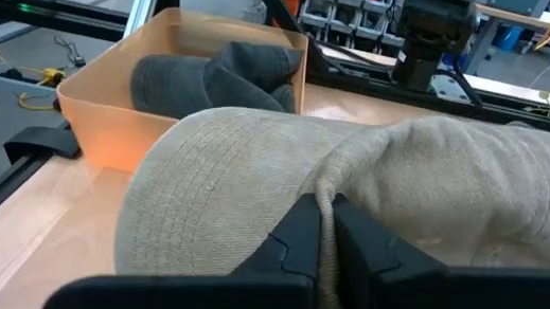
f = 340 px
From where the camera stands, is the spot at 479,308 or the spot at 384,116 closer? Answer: The spot at 479,308.
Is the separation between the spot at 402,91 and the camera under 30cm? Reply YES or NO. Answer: NO.
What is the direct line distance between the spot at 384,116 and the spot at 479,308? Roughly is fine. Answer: 43cm.
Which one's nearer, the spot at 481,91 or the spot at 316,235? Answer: The spot at 316,235.
